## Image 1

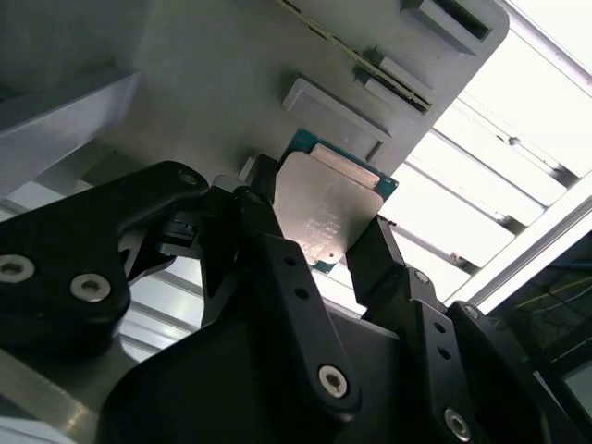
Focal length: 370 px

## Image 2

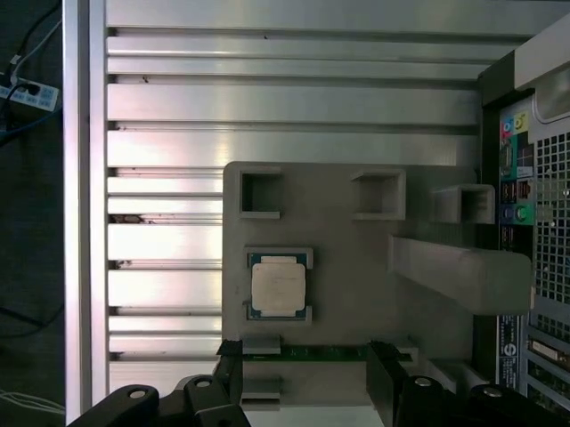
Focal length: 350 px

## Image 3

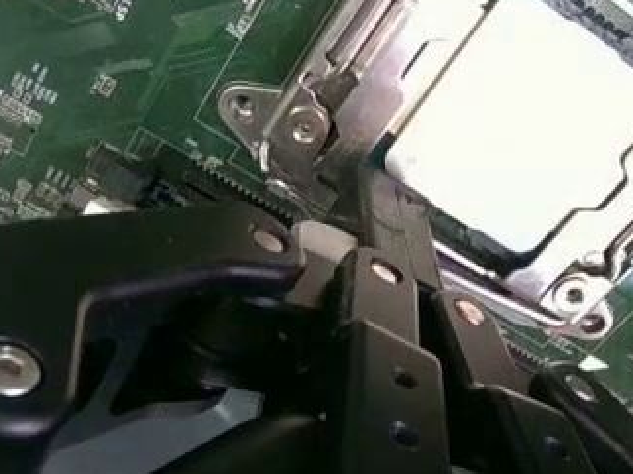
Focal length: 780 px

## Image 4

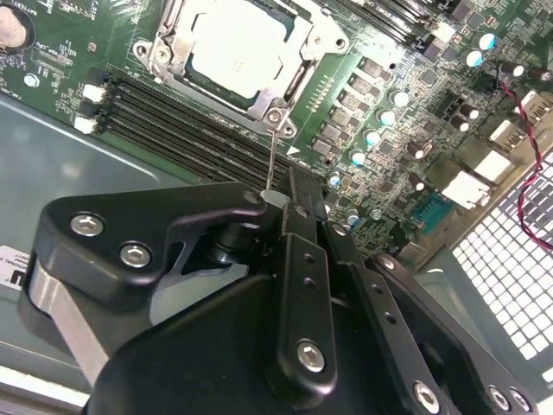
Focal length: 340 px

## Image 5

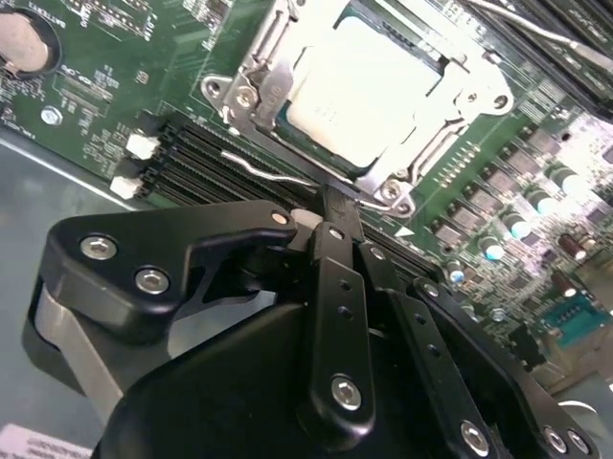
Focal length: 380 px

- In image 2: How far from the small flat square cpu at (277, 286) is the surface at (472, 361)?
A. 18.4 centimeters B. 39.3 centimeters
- A.
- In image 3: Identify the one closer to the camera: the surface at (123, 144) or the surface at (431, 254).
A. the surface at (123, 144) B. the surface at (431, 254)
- B.
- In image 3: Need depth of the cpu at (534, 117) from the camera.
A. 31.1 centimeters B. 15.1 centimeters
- B.
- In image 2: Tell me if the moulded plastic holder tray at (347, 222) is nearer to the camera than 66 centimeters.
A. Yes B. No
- A.
